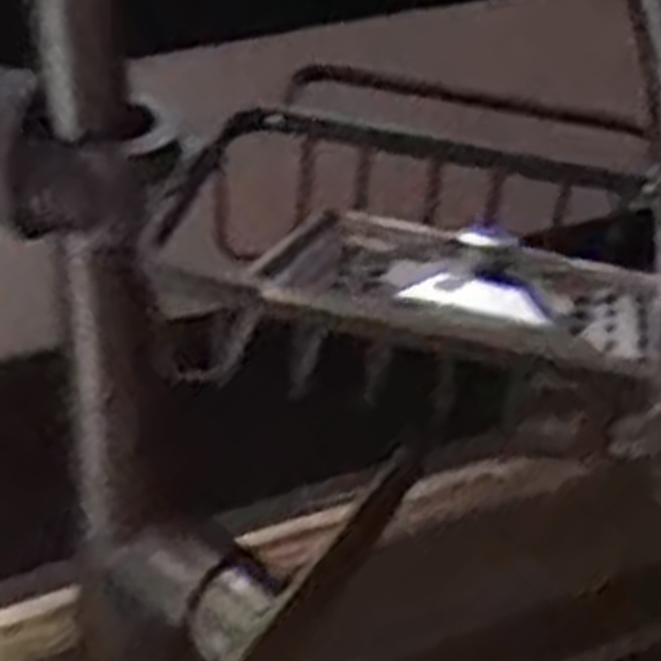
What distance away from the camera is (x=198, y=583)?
0.54 m

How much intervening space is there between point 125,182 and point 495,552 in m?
0.32

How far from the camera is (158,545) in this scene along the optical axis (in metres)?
0.54

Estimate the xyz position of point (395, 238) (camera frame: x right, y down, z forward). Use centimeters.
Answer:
(2.3, -3.2, 49.0)

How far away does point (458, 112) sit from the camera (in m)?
0.51

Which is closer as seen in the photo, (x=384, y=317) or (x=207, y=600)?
(x=384, y=317)

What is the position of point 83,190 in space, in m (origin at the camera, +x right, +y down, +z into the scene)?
(-0.076, -0.043, 0.438)

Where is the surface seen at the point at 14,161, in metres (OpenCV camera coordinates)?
(-0.097, -0.052, 0.439)

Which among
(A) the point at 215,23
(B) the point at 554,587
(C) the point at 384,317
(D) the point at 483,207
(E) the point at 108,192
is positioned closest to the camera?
(C) the point at 384,317

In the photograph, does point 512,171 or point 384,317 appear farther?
point 512,171

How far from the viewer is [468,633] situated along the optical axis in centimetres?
69.5

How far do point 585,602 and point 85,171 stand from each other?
349 mm

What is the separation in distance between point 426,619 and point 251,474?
5.58 inches

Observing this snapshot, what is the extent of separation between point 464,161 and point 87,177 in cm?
12.9

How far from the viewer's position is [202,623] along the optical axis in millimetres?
523

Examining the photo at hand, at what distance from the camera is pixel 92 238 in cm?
44.9

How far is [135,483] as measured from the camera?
52.4 centimetres

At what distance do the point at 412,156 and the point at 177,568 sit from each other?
0.18 metres

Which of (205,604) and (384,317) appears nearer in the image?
(384,317)

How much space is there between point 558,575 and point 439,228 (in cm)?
23.7

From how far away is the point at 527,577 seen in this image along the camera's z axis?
67.0 cm

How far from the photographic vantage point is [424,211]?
0.49 m

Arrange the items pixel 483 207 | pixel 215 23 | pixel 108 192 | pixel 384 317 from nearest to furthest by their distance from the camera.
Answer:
pixel 384 317 → pixel 108 192 → pixel 483 207 → pixel 215 23
